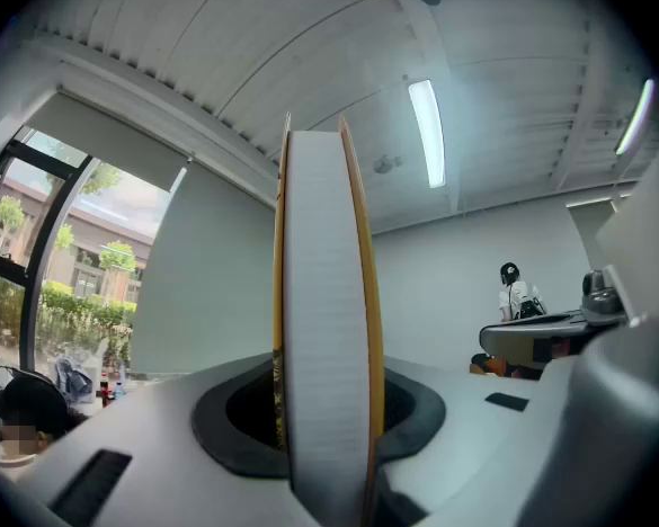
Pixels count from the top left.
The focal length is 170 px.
Less than 5.1m between the lens and the point at (x=468, y=266)? Answer yes or no.
Answer: yes
depth from camera for the point at (x=240, y=206)
Tell me briefly.
Answer: It's about 1.71m away.
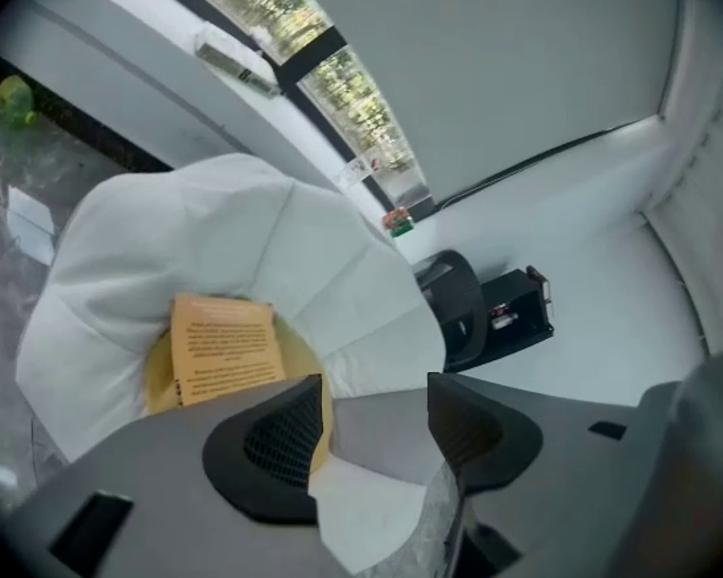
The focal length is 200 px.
Less than 2.4m between the lens and the point at (x=409, y=198)? Answer yes or no.
Answer: yes
depth from camera for the point at (x=350, y=325)
Tell me briefly.
Answer: It's about 0.51m away.
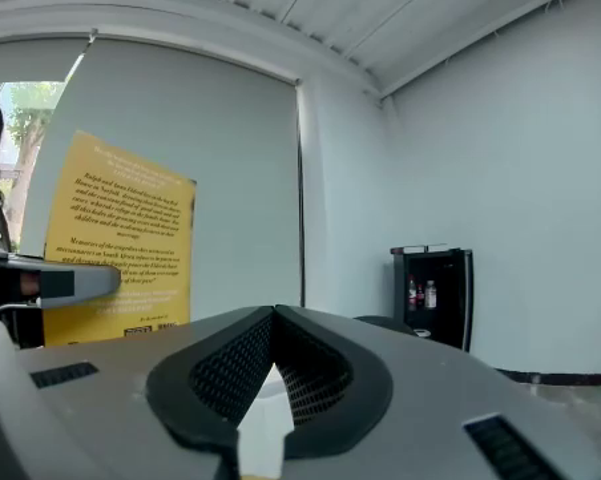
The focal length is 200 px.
Less than 0.91m between the lens and the point at (x=400, y=306)? Answer yes or no.
Answer: no
depth from camera for the point at (x=160, y=44)
Tell me briefly.
Answer: It's about 0.81m away.
